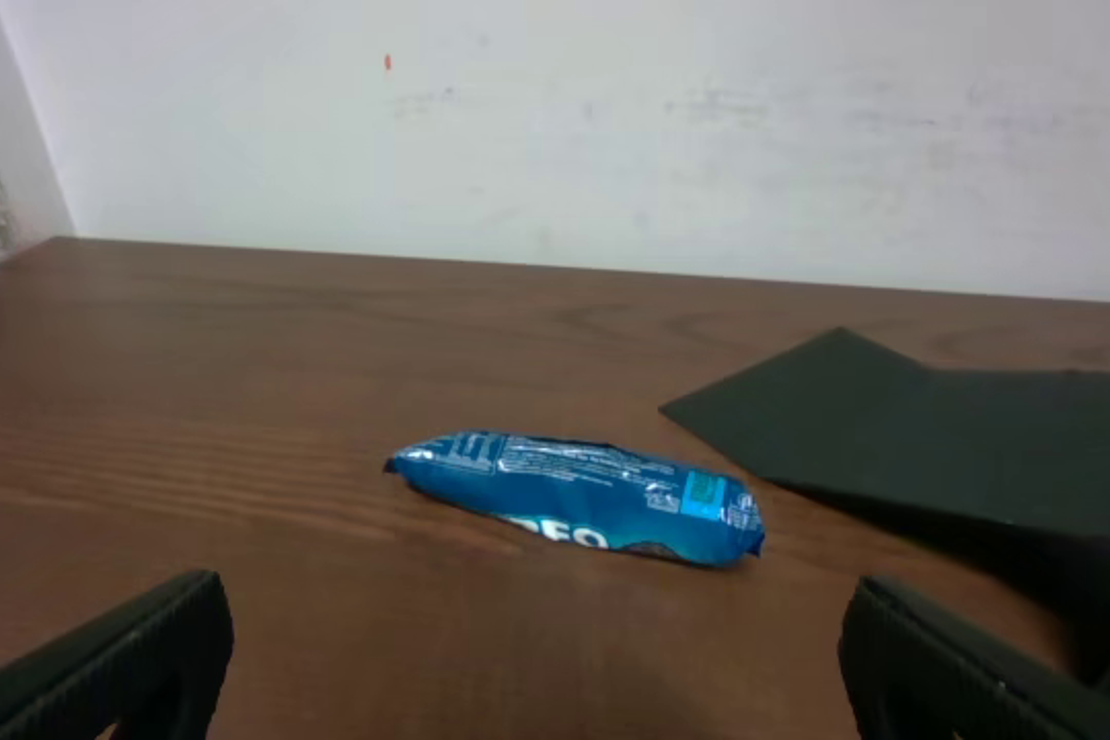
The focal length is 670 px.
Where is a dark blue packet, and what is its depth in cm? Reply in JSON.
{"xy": [601, 496], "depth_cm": 31.2}
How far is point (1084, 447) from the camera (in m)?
0.306
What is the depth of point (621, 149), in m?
0.570
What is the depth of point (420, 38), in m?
0.545
